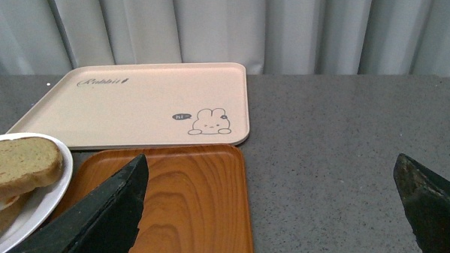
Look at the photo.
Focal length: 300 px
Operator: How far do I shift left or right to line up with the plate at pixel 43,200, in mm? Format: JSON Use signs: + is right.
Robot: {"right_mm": -236}
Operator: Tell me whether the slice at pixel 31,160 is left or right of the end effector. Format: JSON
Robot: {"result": "left"}
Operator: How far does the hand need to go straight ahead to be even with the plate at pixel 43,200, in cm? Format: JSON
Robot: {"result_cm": 15.8}
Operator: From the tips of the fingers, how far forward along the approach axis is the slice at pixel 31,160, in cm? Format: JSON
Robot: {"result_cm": 18.5}
